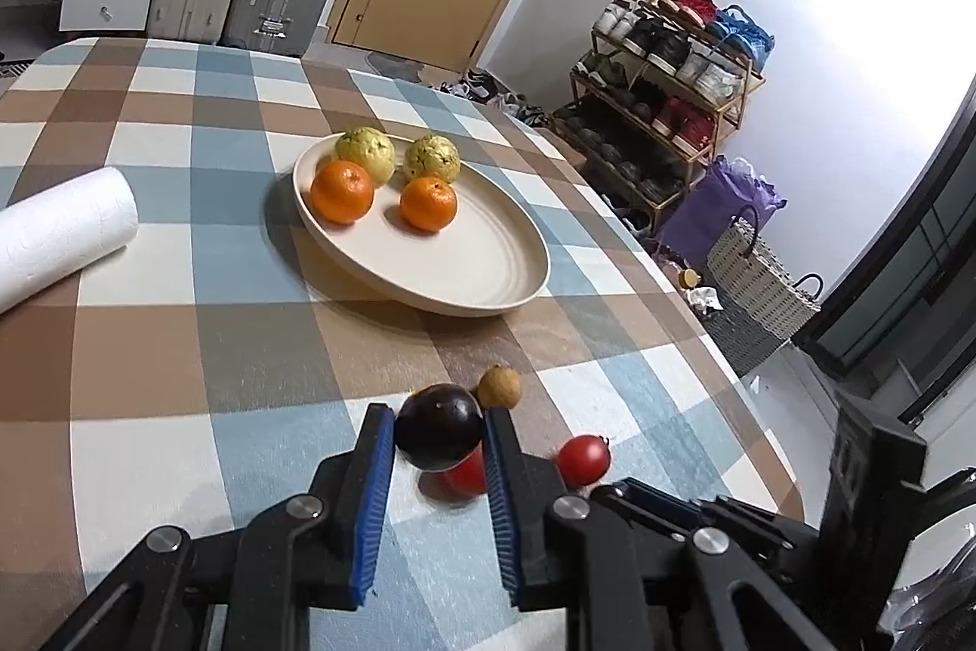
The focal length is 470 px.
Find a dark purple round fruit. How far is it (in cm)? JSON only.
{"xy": [439, 421], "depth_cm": 12.0}
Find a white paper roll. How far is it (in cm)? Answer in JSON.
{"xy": [66, 226], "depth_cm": 16.4}
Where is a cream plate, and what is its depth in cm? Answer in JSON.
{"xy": [485, 264], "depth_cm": 35.1}
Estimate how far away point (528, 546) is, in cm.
7.1
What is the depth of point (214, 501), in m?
0.158
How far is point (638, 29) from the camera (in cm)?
148.0
